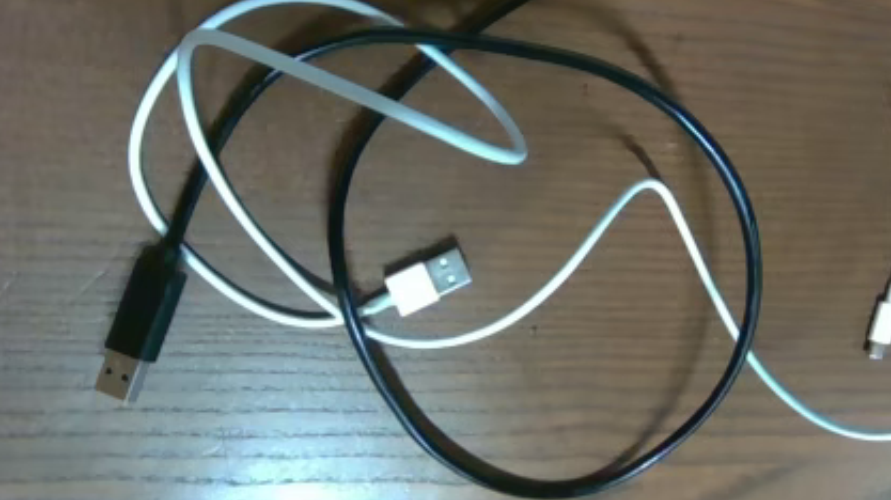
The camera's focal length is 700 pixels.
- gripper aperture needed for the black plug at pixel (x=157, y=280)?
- approximately 1.4 centimetres
